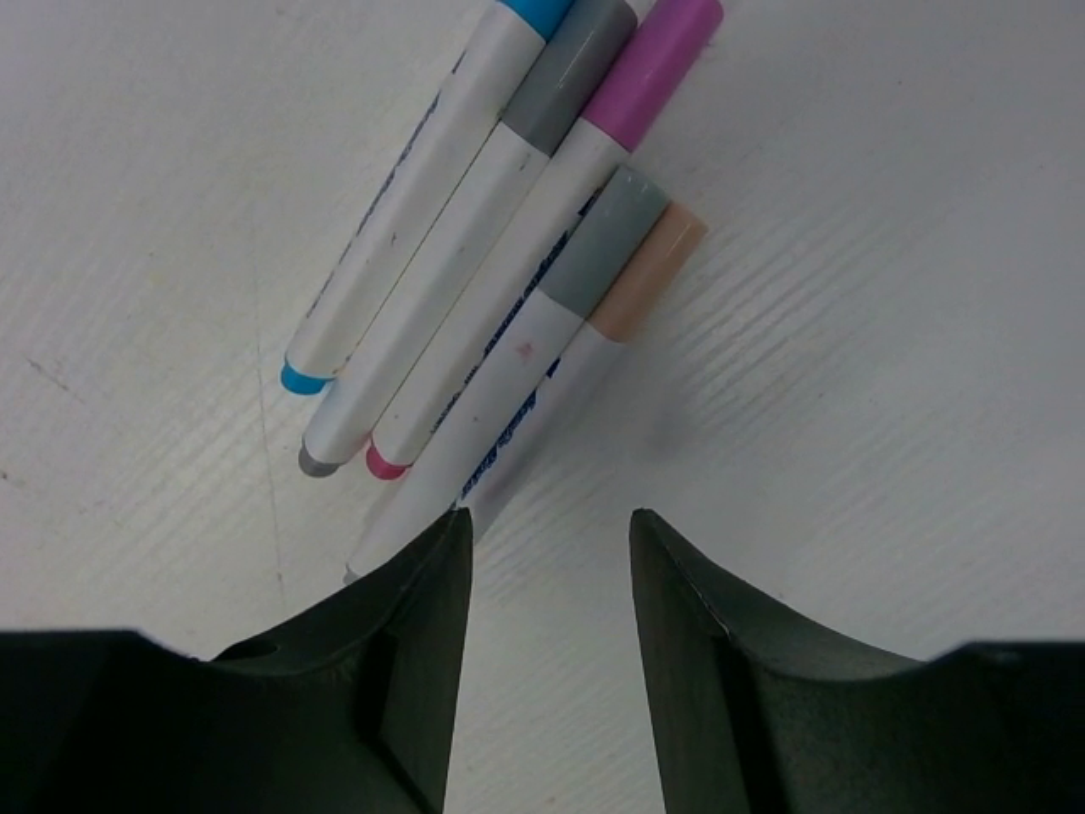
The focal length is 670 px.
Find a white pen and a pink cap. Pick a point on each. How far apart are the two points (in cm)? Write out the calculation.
White pen: at (514, 29), depth ≈ 12.9 cm
Pink cap: at (665, 46), depth ≈ 12.7 cm
Gap in the image plane ≈ 3.0 cm
Depth gap = 12.9 - 12.7 = 0.2 cm
Straight-line distance = sqrt(gap in the image plane^2 + depth gap^2) = sqrt(3.0^2 + 0.2^2) = 3.0 cm
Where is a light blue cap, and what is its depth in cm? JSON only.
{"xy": [302, 385], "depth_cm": 15.5}
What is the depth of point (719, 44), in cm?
13.2
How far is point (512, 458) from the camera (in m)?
0.160
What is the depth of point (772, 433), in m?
0.162
